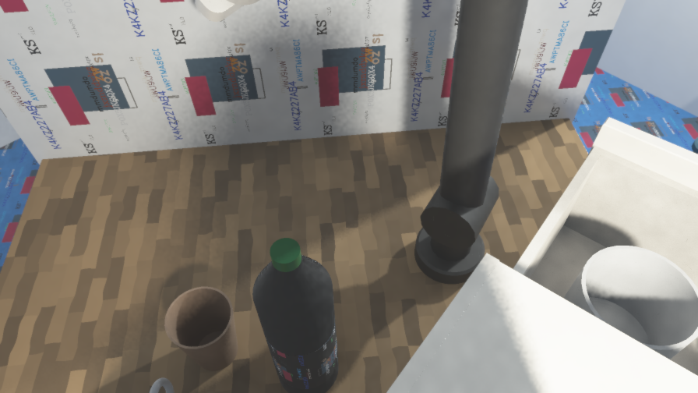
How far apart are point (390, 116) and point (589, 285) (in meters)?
0.623

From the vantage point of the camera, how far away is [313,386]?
691mm

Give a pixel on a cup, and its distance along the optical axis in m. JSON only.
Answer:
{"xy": [202, 326], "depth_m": 0.765}

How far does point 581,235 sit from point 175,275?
619 mm

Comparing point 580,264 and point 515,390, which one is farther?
point 580,264

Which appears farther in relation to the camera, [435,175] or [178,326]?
[435,175]

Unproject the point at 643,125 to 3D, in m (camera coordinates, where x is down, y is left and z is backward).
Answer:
(-0.313, -1.305, -2.309)

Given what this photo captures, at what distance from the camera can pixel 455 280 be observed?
822 millimetres

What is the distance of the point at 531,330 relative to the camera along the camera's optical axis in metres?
0.315

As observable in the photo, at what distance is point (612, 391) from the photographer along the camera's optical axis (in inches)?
11.50

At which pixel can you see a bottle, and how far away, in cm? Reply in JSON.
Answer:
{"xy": [297, 318], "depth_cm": 54.1}

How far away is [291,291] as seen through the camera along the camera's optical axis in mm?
527

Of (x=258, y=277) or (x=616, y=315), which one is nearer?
(x=616, y=315)

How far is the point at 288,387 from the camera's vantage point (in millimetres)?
706

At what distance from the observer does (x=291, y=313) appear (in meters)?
0.538

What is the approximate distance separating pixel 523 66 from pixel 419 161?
255 mm

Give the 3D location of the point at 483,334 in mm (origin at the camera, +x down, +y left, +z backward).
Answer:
(83, -81, -314)

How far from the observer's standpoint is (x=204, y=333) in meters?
0.776

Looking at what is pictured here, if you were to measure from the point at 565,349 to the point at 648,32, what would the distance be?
8.070ft
